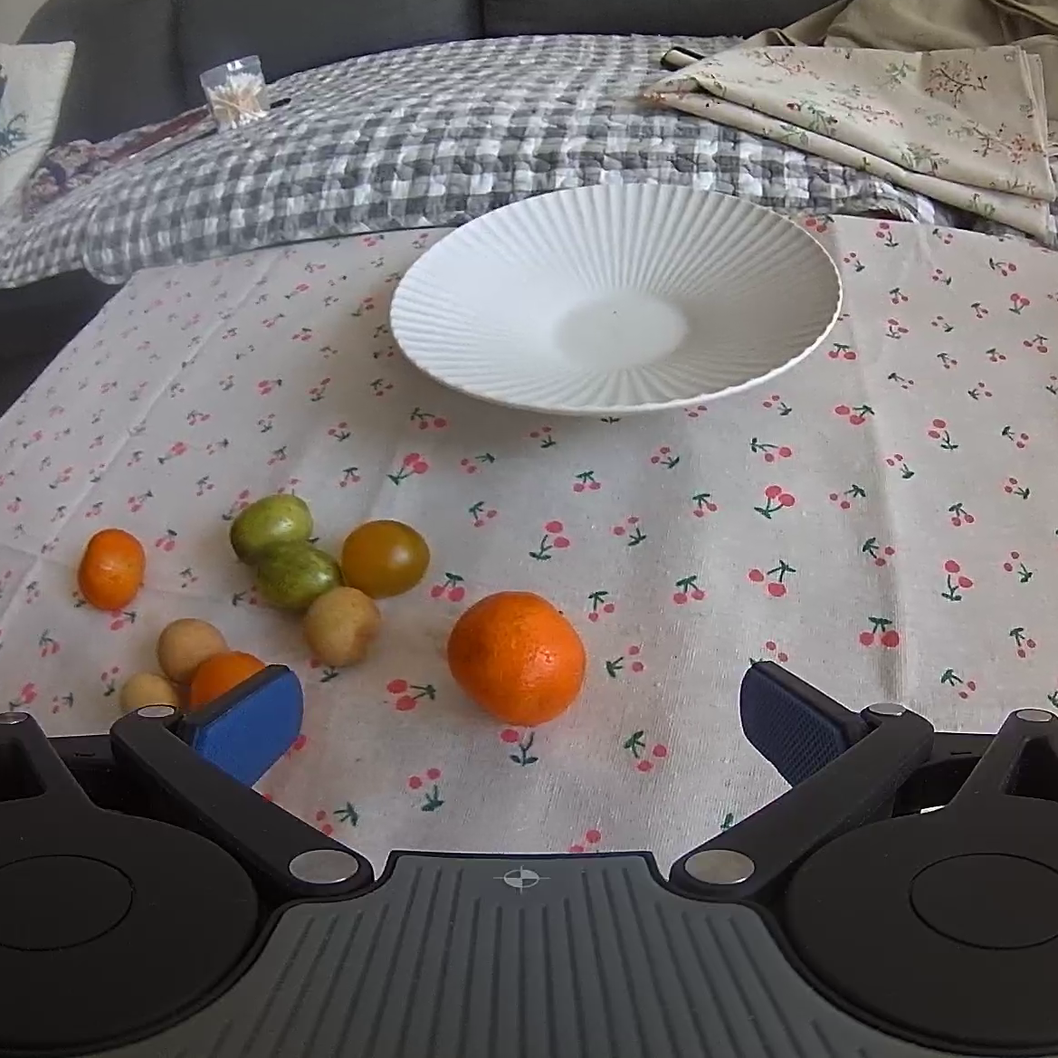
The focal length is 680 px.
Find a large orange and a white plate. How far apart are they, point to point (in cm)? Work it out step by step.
Large orange: at (514, 651), depth: about 18.6 cm
White plate: at (600, 300), depth: about 35.1 cm
Offset across the image: about 15.8 cm
Depth offset = 35.1 - 18.6 = 16.5 cm
Distance = sqrt(offset across the image^2 + depth offset^2) = sqrt(15.8^2 + 16.5^2) = 22.8 cm
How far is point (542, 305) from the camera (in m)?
0.348
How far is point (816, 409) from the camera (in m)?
0.279
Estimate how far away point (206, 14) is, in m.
0.846
